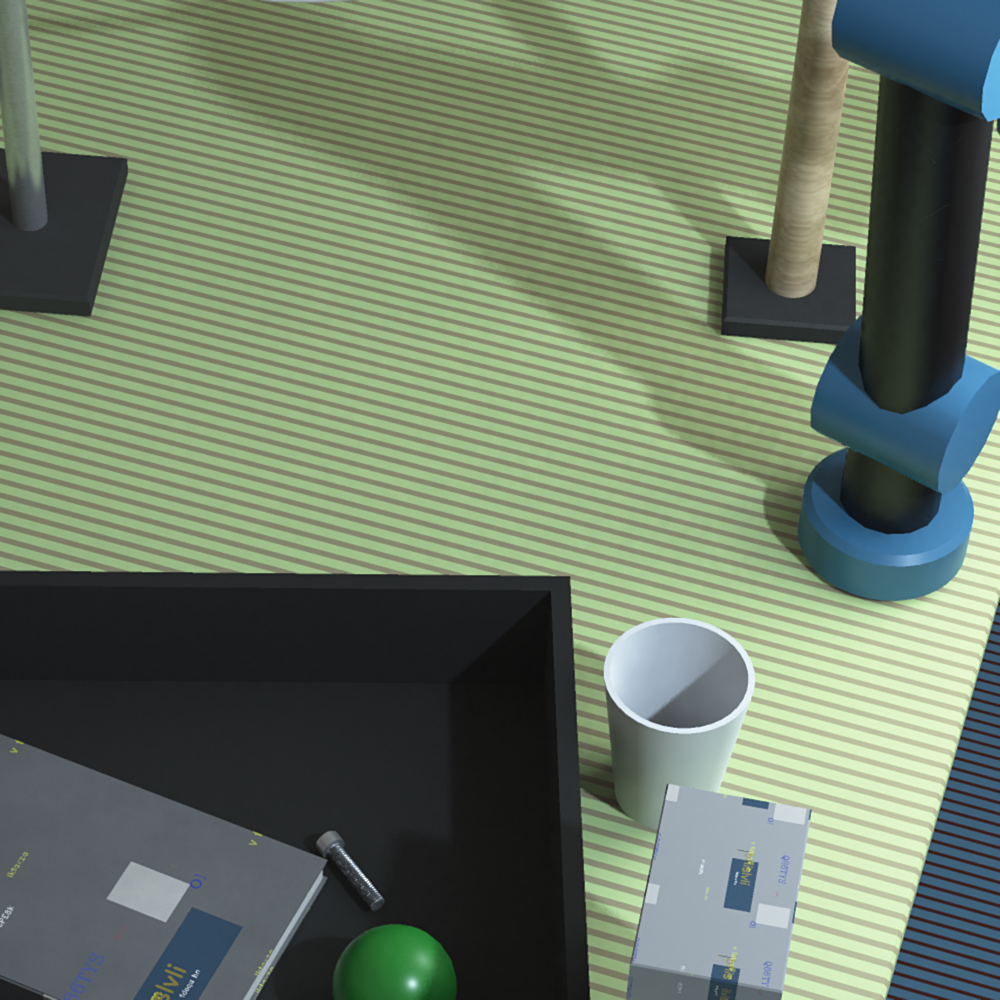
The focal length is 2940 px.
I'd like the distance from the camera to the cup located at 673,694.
1.45 m
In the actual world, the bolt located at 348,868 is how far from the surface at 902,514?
0.35 m
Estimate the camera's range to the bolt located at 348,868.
1.41 m
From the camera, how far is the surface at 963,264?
1.39 m
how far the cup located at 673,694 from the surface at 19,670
0.33 m
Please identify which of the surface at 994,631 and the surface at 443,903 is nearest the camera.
the surface at 443,903
